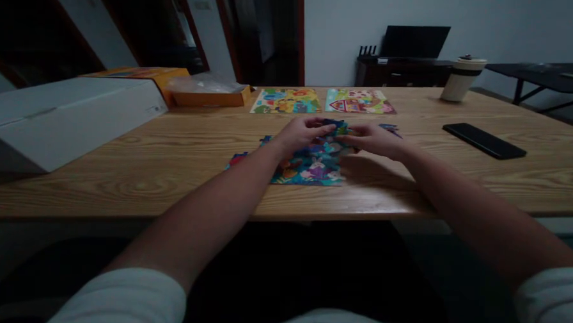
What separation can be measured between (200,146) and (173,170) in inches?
3.89

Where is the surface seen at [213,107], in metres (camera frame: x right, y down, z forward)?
(-0.244, -0.245, 0.691)

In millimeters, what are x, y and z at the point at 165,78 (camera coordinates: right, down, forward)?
(-391, -359, 658)

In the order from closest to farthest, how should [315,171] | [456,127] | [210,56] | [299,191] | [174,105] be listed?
1. [299,191]
2. [315,171]
3. [456,127]
4. [174,105]
5. [210,56]

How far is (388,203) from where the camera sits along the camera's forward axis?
1.056ft

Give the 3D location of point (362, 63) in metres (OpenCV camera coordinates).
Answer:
(0.961, -1.620, 2.220)

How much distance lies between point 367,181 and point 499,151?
0.348 meters

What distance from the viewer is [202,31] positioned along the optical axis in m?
2.100

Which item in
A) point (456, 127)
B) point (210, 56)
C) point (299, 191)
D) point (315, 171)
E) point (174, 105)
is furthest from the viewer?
point (210, 56)

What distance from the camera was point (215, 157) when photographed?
0.454 metres

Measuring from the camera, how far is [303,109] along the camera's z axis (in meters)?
0.640

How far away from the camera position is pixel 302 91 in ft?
2.648

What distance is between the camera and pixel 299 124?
1.186 ft

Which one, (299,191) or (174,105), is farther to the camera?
(174,105)

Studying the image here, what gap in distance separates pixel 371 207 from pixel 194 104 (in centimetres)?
69.4

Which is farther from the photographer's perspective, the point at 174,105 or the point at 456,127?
the point at 174,105

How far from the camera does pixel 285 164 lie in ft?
1.371

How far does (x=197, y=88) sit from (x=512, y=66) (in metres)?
2.166

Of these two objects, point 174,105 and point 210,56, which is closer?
point 174,105

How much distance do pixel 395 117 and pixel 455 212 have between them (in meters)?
0.410

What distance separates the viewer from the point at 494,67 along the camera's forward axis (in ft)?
3.815

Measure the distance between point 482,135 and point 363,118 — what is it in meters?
0.304

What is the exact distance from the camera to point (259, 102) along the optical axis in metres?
0.707
